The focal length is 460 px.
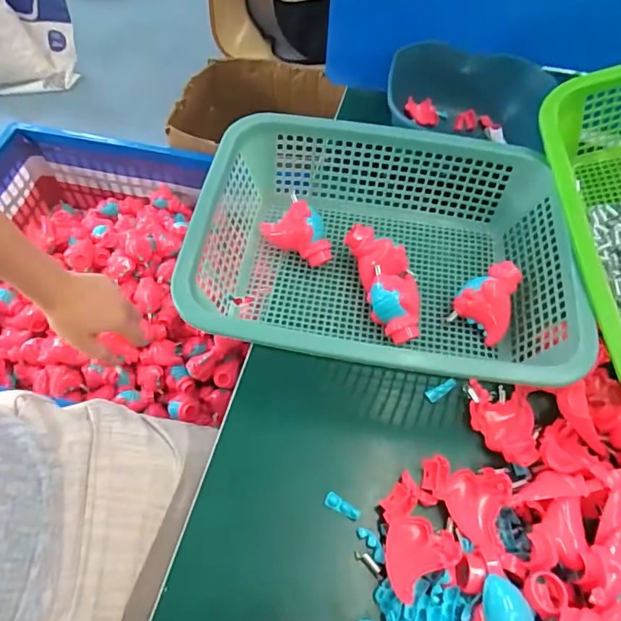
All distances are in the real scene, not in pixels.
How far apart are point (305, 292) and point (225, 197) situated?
12.5 centimetres

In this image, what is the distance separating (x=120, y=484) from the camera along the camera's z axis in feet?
1.332

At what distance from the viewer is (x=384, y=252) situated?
1.519 feet

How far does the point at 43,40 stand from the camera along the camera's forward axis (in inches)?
67.01

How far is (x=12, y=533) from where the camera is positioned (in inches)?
11.89

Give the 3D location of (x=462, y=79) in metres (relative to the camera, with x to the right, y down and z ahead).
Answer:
(0.204, -0.310, 0.617)

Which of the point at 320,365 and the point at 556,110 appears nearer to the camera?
the point at 320,365

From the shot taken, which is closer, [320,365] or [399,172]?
[320,365]

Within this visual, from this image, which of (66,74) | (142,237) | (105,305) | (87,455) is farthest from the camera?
(66,74)

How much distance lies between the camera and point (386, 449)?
437mm

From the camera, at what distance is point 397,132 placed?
0.483 m

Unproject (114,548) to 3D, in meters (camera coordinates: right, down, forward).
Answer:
(-0.162, 0.197, 0.380)

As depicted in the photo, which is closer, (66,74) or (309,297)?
(309,297)

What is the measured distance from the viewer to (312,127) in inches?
19.00

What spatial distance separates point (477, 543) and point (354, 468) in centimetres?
12.4

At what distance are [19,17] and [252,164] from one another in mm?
1735

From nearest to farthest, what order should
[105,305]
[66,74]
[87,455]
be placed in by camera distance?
[87,455] → [105,305] → [66,74]

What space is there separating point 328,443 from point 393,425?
0.211 ft

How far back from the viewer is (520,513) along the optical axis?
1.214 ft

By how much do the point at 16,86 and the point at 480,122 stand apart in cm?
178.7

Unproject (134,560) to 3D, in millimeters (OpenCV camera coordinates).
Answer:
(-150, 213, 393)

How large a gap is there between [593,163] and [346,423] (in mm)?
407

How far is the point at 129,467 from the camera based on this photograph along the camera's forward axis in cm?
41.8
